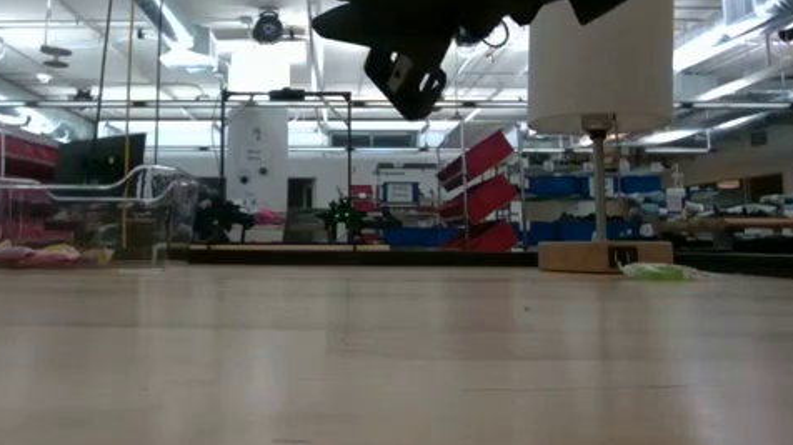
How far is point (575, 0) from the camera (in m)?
0.366
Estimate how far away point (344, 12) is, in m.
0.274
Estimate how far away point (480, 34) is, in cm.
30.9
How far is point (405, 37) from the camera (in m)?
0.281
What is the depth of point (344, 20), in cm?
27.0
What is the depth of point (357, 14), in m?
0.278
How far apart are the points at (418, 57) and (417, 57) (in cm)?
0.1
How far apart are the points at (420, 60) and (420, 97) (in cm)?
3.7
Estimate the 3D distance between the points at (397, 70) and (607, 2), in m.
0.142
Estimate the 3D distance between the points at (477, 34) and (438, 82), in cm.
3.7
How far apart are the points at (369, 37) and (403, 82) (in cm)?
8.8
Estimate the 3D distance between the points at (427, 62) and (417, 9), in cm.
3.1
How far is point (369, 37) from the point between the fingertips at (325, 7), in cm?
2.9
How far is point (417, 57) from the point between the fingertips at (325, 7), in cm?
6.5
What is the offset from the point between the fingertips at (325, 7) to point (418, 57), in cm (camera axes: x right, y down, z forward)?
5.1, 1.5, 3.8
